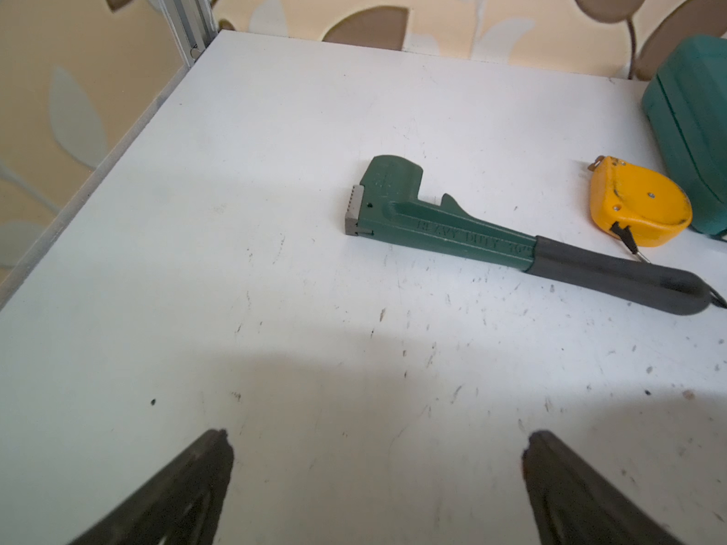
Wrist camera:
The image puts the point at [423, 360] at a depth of 16 cm.
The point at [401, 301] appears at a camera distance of 18 cm.
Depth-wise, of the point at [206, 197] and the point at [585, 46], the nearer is the point at [206, 197].
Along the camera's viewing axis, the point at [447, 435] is 15 cm out.
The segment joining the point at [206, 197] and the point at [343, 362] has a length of 15 cm.
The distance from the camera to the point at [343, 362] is 16 cm.
